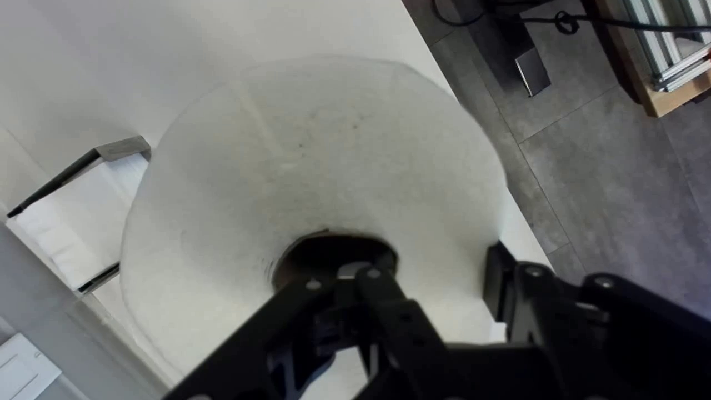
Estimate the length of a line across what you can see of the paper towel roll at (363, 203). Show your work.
Actual span ≈ 13.3 cm
Edges: (126, 229), (505, 188)
Apparent span = √((505 − 126)² + (229 − 188)²) = 381 px
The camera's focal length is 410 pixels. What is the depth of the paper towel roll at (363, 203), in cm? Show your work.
Distance = focal length × actual span / apparent span = 410 × 13.3 / 381 = 14.3 cm
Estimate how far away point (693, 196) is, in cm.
155.7
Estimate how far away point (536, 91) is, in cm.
132.6
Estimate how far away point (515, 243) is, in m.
0.67
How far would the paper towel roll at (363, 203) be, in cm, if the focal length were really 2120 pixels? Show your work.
Distance = focal length × actual span / apparent span = 2120 × 13.3 / 381 = 74.0 cm
